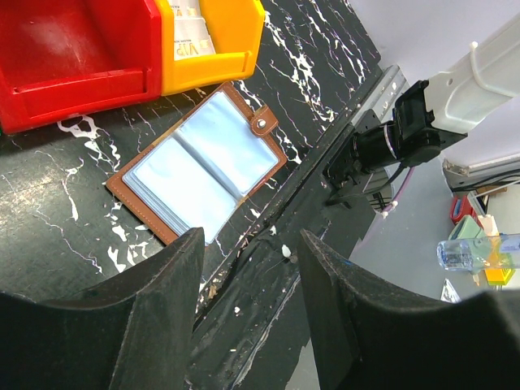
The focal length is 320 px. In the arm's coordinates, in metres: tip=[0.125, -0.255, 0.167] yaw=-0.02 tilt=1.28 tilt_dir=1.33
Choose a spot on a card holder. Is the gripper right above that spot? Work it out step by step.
Card holder: at (190, 158)
Going straight down, the gripper lands at: (138, 265)
Error right in the image ~ 0.030 m
Error up in the image ~ 0.102 m
Image right, in the arm's axes = (cos(yaw), sin(yaw)) = (cos(-0.02), sin(-0.02)) = (1.000, -0.020)
Image up, in the arm's axes = (-sin(yaw), cos(yaw)) = (0.020, 1.000)
Move = error right * image right + error up * image up = 0.030 * (1.000, -0.020) + 0.102 * (0.020, 1.000) = (0.032, 0.101) m
New position = tip + move = (0.125, -0.255) + (0.032, 0.101) = (0.157, -0.154) m
Distance to move = sqrt(0.032**2 + 0.101**2) = 0.106 m
Lined up (within 0.02 m)? 0.106 >= 0.02, so no
